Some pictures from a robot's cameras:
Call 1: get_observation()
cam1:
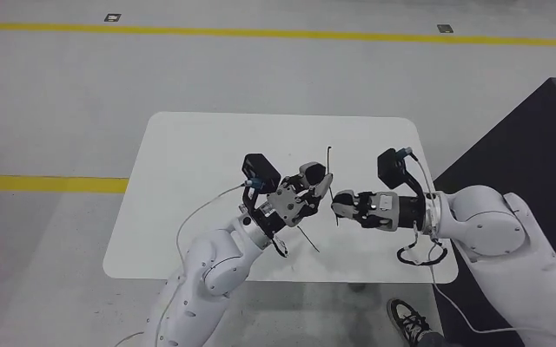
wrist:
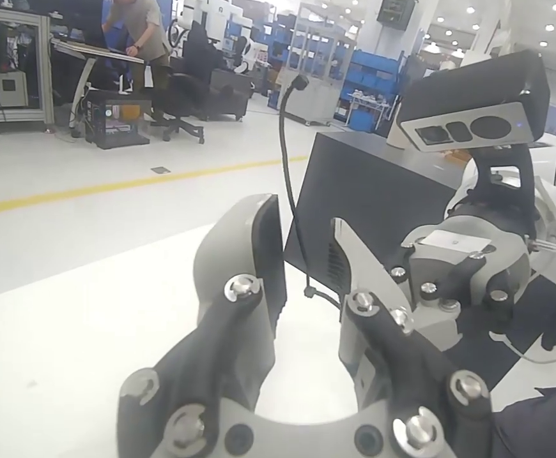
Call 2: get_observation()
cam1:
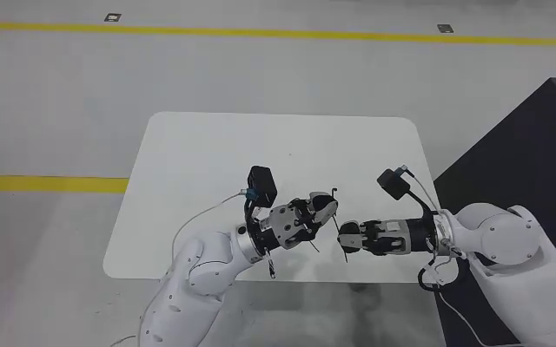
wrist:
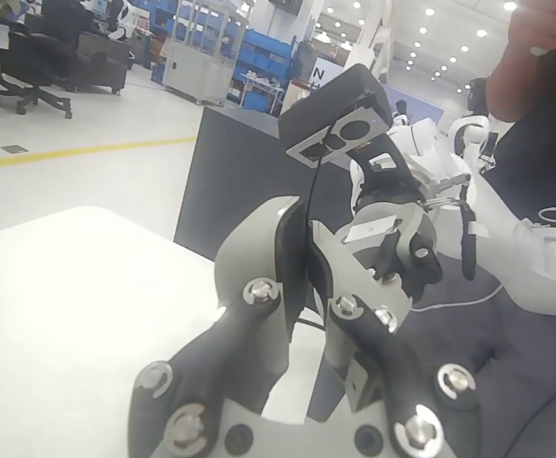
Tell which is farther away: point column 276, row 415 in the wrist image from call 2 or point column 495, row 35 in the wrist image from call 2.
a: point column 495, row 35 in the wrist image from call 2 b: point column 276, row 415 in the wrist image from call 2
a

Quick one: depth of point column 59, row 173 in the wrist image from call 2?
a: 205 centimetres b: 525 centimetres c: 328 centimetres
a

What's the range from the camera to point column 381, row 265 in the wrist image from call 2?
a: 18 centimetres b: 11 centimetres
a

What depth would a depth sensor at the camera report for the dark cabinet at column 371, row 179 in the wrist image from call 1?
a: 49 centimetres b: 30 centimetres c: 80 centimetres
c

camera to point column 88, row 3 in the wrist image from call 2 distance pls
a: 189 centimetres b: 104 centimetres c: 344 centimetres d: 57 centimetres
c

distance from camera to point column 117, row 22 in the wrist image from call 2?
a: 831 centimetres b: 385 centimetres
b

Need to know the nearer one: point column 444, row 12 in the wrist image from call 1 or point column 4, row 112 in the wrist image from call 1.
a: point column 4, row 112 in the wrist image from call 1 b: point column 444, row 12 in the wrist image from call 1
a

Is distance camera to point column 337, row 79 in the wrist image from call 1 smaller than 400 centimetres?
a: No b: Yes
a

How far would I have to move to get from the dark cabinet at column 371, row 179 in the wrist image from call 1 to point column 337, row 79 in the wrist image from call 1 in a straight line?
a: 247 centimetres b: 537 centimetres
b

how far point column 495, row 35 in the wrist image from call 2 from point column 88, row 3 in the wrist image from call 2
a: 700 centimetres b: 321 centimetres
a

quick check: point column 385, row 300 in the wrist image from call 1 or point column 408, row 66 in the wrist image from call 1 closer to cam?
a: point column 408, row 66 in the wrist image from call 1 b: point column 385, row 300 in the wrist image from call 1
b

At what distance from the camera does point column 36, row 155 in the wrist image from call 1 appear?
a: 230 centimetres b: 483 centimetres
a

